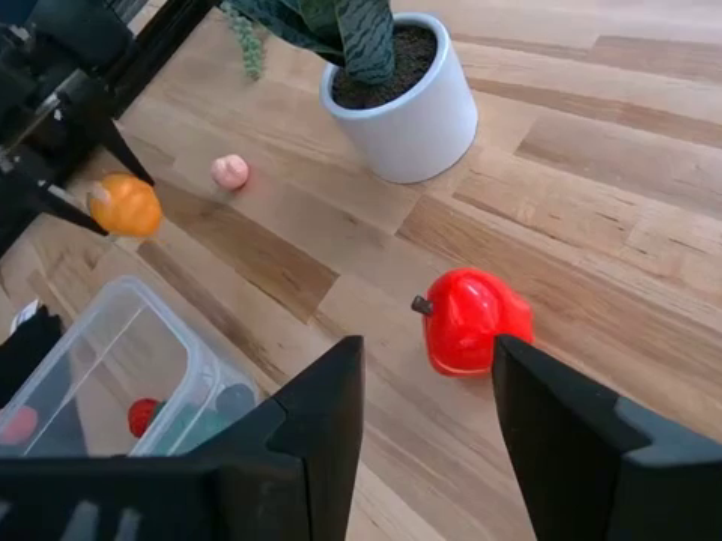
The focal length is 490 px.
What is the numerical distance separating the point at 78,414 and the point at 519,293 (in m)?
0.37

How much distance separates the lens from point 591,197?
29.5cm

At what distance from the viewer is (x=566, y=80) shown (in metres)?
0.34

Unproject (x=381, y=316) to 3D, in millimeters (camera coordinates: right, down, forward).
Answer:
(14, 31, 328)

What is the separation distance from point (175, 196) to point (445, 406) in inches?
14.30

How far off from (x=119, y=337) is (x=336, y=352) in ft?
1.01

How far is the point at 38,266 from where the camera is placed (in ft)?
1.88

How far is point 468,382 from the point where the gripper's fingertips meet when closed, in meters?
0.18

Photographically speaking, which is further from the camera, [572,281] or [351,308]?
[351,308]

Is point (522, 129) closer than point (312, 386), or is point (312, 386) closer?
point (312, 386)

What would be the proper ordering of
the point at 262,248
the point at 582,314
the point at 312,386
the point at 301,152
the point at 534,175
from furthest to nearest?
the point at 301,152
the point at 262,248
the point at 534,175
the point at 582,314
the point at 312,386

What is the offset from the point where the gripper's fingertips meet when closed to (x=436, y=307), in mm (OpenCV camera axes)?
(24, 0, 146)

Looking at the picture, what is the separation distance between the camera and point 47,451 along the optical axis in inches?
13.90

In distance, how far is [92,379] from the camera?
0.43 metres

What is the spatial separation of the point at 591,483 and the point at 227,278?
380mm

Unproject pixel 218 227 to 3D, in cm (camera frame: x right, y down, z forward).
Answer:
(-12.9, -3.9, 45.2)

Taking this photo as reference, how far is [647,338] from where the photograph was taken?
0.807 feet

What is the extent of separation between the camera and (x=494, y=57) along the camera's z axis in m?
0.39

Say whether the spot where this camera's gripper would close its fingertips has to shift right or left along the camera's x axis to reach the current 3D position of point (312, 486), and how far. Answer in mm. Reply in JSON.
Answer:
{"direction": "left", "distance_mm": 23}

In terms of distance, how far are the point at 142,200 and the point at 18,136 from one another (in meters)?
0.08

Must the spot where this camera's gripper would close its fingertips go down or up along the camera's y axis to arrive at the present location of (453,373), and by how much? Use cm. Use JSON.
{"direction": "down", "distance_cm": 3.5}

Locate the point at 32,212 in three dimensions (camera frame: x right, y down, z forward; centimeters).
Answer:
(-40.9, -7.2, 62.6)

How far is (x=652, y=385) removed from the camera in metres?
0.24

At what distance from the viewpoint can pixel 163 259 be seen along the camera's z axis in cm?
46.8

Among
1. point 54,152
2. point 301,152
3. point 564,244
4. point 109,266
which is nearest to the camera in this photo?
point 564,244

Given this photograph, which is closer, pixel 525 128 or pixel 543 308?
pixel 543 308

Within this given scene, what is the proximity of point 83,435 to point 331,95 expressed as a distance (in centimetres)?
33.4
